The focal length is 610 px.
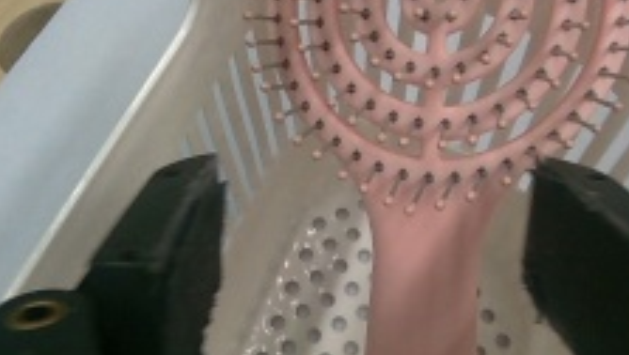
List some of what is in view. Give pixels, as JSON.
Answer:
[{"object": "pink plastic paddle hairbrush", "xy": [435, 38]}]

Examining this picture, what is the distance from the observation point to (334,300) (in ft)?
0.634

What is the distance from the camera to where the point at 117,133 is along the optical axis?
0.351ft

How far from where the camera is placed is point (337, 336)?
0.186m

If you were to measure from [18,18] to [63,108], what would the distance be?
0.261ft

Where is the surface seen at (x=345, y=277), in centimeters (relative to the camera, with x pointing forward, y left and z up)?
(19.6, -1.0, -3.2)

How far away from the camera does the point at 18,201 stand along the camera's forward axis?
0.226 metres

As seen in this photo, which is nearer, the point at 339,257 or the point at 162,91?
the point at 162,91

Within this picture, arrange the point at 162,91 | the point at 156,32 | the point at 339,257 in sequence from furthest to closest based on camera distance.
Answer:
the point at 156,32 → the point at 339,257 → the point at 162,91

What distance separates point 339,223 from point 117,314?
0.460 ft

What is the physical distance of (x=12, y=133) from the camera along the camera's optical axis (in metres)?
0.241

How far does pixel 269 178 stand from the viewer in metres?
0.182

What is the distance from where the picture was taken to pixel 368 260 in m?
0.200

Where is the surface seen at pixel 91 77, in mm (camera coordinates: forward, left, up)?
(254, 92, 42)

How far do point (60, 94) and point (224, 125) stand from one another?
0.439 ft

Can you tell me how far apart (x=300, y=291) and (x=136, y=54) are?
0.428 ft

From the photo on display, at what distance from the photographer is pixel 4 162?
234 mm
